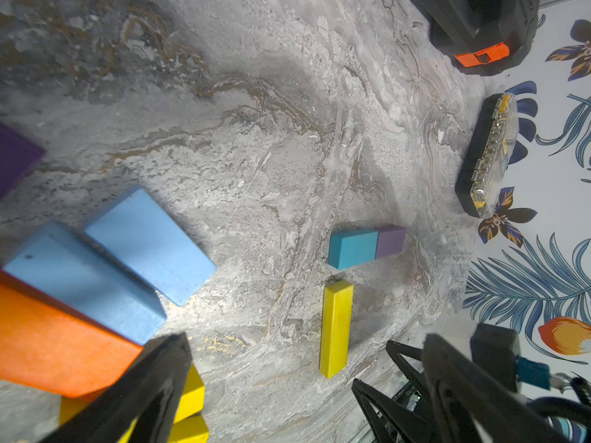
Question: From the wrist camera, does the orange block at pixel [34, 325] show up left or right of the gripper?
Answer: left

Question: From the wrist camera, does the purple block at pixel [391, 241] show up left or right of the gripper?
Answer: right

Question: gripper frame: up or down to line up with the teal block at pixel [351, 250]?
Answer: down

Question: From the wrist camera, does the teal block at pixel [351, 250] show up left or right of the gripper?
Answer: right

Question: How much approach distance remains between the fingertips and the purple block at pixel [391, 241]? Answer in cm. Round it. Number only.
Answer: 18

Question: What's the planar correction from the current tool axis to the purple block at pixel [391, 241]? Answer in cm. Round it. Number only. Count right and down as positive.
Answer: 10, 7

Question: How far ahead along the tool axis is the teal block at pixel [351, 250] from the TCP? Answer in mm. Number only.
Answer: 132

